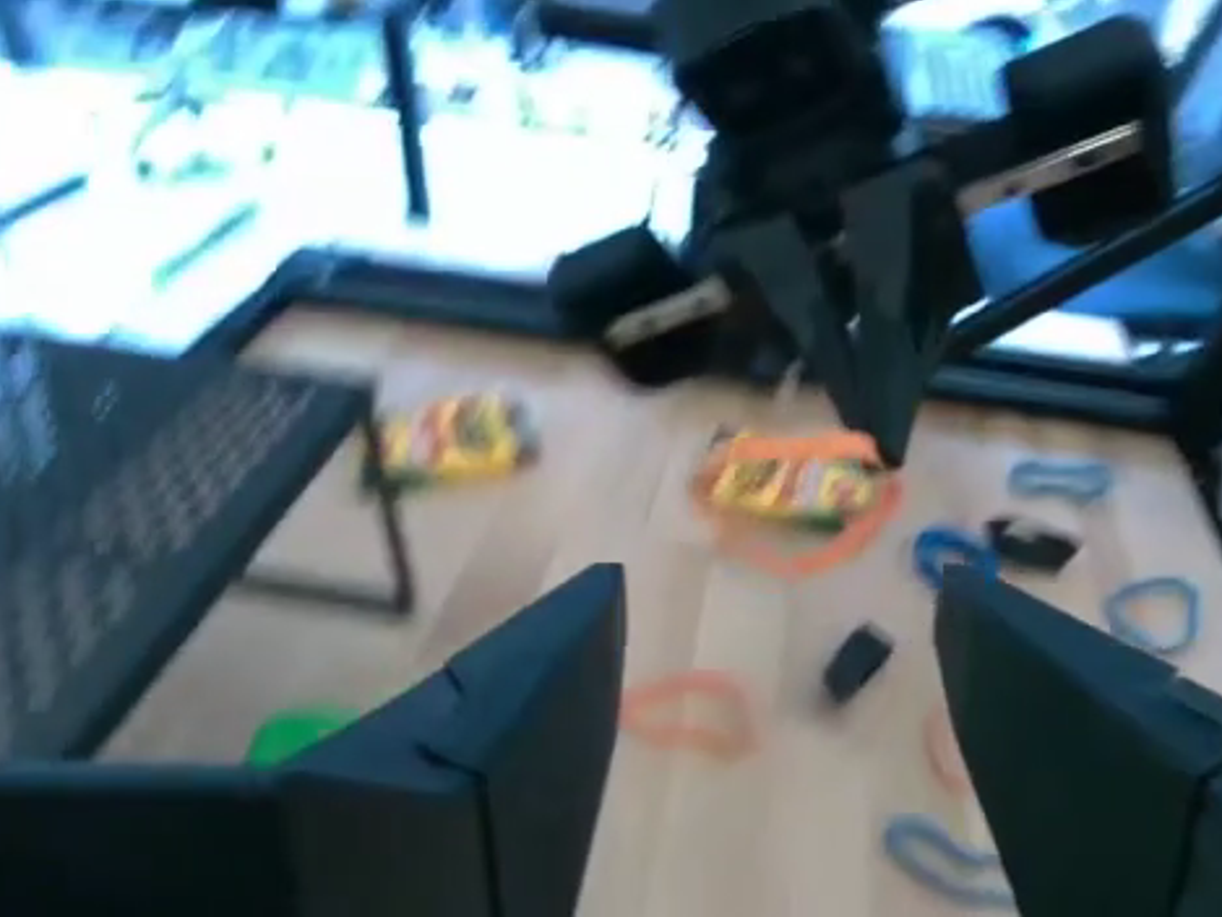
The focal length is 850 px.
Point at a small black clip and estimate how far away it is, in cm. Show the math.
Position in the image: (1033, 548)
Edge pixels: (986, 533), (1072, 555)
Apparent size = sqrt((1072 - 986)^2 + (555 - 533)^2) = 89 px
Actual size: about 5.3 cm
Depth = focal length * actual size / apparent size = 850 * 5.3 / 89 = 50.6 cm
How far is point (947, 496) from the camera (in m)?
0.574
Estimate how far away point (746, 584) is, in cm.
49.8
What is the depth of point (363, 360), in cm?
64.2
